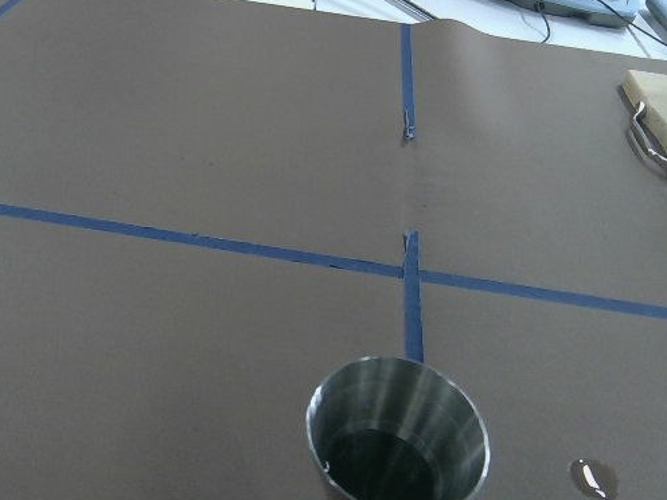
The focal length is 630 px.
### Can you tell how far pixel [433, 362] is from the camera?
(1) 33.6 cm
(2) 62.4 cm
(1) 33.6 cm

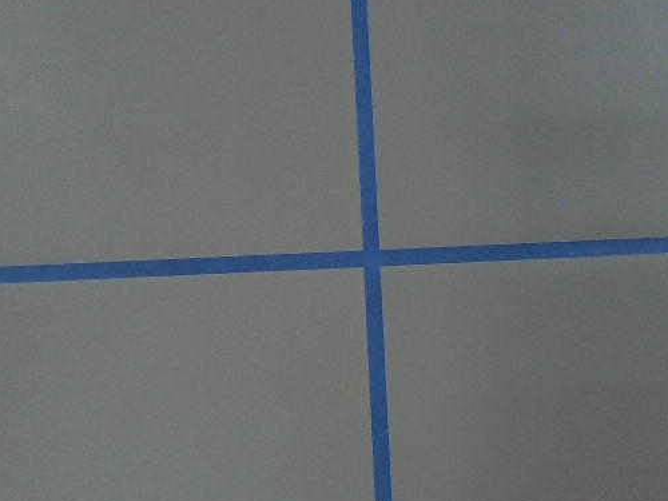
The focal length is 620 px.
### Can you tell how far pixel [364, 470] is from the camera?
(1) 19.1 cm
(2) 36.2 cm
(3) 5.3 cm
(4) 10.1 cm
(2) 36.2 cm

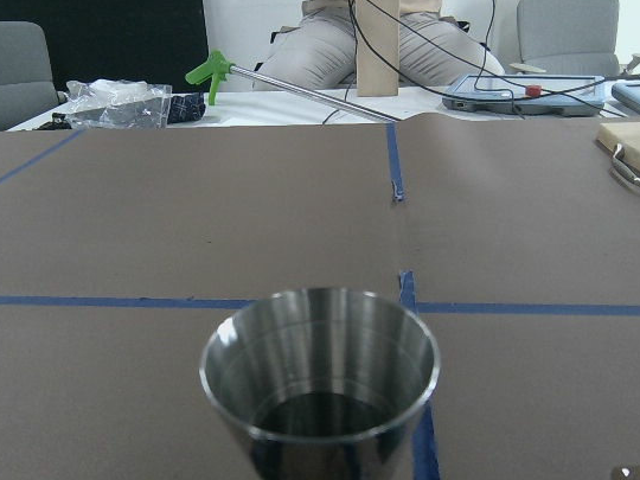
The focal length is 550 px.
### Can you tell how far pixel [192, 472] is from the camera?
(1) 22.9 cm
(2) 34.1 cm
(1) 22.9 cm

